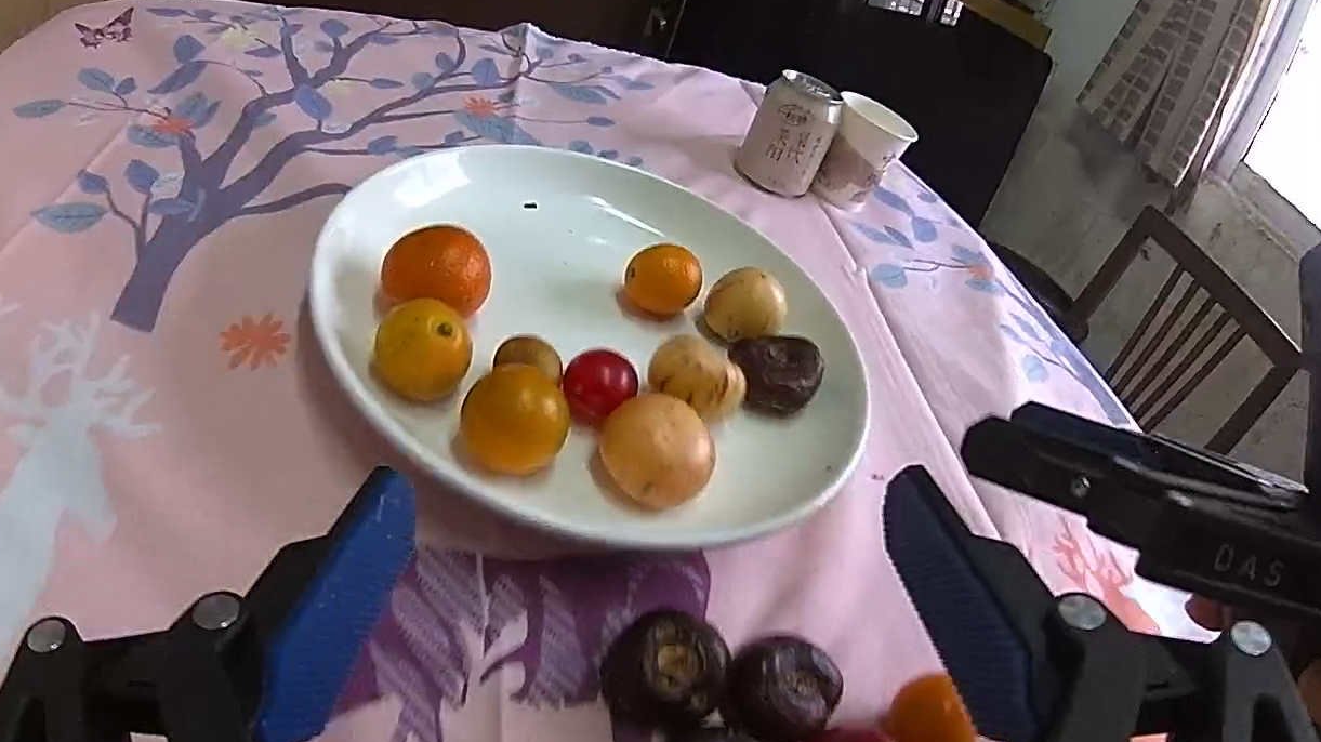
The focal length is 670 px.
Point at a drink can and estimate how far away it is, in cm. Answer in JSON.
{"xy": [787, 142], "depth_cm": 49.5}
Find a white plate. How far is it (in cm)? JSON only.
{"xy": [558, 220], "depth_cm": 37.2}
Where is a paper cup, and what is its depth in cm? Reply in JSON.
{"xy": [871, 136], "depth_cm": 49.7}
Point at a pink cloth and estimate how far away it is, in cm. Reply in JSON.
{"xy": [137, 313], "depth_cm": 22.3}
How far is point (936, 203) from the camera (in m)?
0.610
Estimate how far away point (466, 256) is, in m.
0.259
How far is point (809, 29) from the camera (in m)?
1.178
